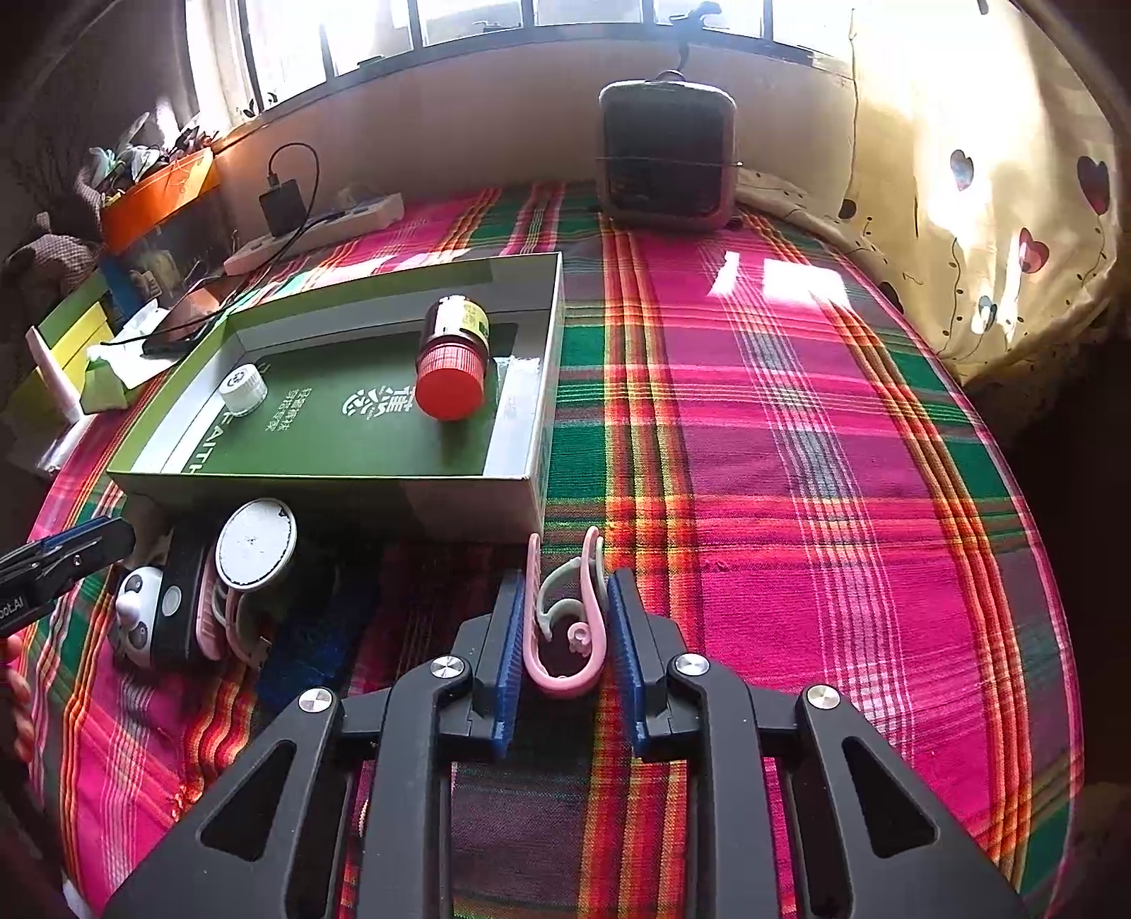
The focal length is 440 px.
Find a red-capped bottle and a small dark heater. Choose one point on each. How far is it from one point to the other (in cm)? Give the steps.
Red-capped bottle: pixel (453, 358), depth ≈ 16.2 cm
Small dark heater: pixel (669, 153), depth ≈ 26.4 cm
Difference across the image ≈ 24.1 cm
Depth difference = 26.4 - 16.2 = 10.2 cm
Total distance = √(difference across the image² + depth difference²) = √(24.1² + 10.2²) = 26.2 cm
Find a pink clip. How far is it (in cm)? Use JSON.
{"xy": [566, 623], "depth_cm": 11.8}
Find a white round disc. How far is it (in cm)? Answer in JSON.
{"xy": [255, 545], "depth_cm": 11.2}
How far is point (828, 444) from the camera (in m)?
0.160
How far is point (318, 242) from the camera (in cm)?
39.7
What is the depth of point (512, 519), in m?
0.130
